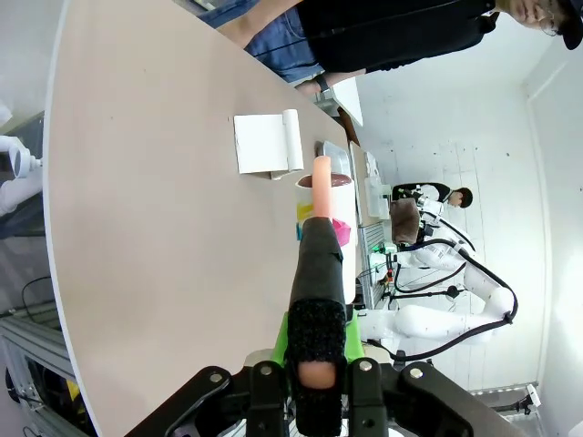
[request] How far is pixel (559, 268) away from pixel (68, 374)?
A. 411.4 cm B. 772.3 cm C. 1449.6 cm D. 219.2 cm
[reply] A.
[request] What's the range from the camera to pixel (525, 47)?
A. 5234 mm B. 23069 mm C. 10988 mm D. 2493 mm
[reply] D.
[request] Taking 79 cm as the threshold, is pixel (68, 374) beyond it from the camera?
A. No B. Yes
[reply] A.
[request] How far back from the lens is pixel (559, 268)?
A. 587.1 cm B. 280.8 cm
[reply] B.
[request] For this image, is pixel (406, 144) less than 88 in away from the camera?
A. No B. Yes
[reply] A.
